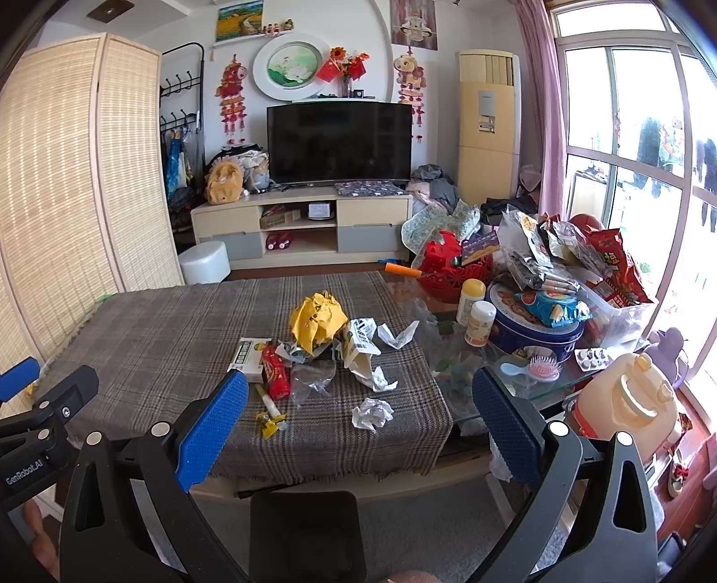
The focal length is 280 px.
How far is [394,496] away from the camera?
556mm

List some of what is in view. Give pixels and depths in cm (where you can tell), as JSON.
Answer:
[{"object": "dark bin", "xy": [304, 533]}, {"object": "blue tin", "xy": [533, 331], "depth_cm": 44.9}, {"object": "glass tabletop", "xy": [546, 394]}, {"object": "red basket", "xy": [448, 264], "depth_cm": 63.7}, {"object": "crumpled paper ball", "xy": [370, 414], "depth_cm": 37.0}, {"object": "torn white carton", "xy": [360, 347], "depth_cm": 39.6}]

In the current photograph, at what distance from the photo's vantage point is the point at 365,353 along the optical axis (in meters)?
0.42

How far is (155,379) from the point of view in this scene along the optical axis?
0.41 meters

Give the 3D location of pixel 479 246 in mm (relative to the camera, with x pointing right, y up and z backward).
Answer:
(299, 118, -627)

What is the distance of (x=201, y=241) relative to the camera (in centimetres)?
165.1

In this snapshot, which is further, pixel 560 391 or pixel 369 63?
pixel 369 63

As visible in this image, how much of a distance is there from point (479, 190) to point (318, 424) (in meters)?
1.94

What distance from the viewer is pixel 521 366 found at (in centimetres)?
45.1

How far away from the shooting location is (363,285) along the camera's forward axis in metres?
0.75

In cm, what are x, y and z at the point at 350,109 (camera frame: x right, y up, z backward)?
(-5.4, 137.1, -171.2)

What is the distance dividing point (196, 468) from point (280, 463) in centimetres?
37.3

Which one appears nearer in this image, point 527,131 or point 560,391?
point 560,391

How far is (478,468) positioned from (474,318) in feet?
1.45

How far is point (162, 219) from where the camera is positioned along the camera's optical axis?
3.639 ft

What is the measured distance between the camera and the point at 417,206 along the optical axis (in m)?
1.82

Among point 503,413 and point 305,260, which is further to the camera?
point 305,260

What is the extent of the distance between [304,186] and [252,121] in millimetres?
727
